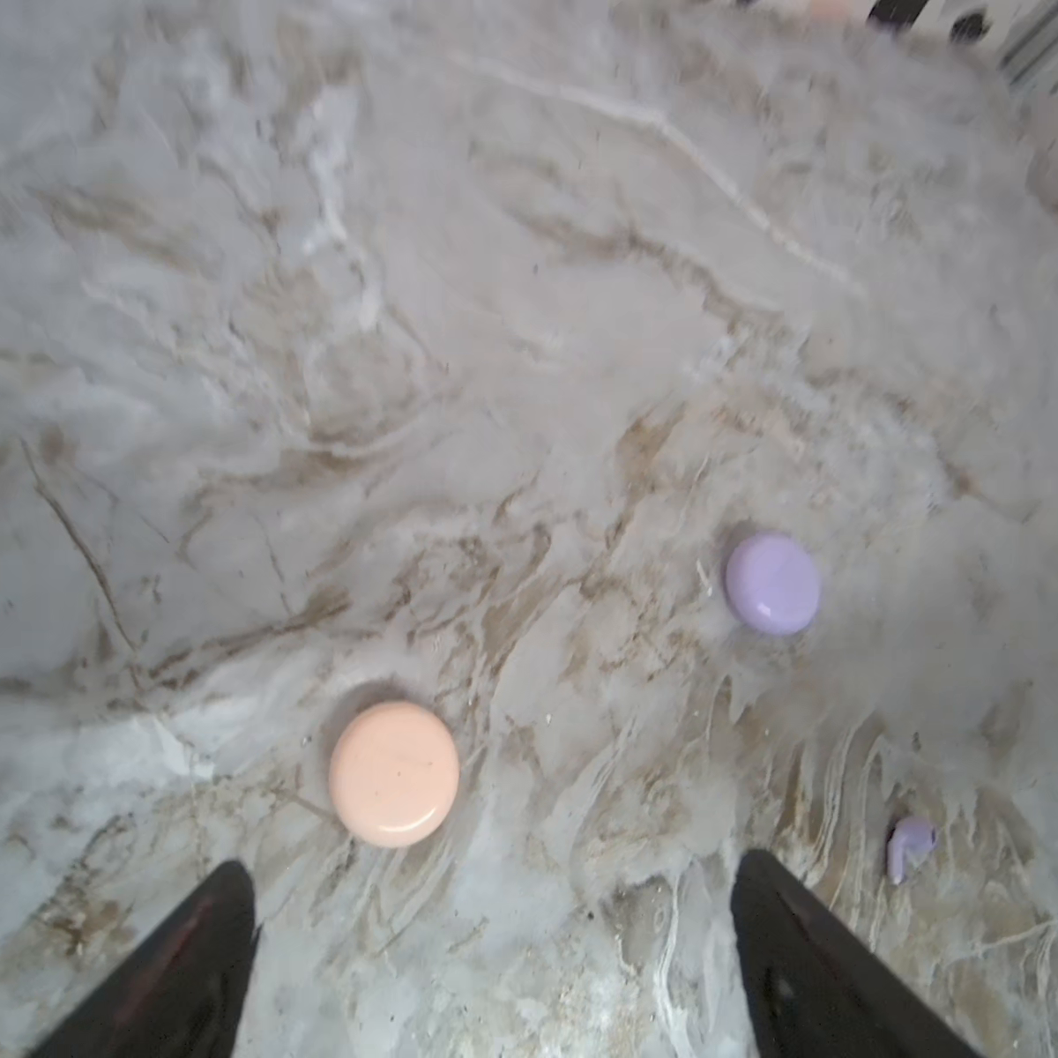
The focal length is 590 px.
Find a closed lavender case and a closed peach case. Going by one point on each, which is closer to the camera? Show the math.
Closed lavender case: pixel (773, 584), depth ≈ 29.8 cm
Closed peach case: pixel (394, 774), depth ≈ 22.4 cm
Compare the depths: 22.4 < 29.8
Closer: closed peach case
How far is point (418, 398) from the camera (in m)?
0.289
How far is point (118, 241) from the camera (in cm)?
26.7
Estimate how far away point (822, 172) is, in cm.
42.9
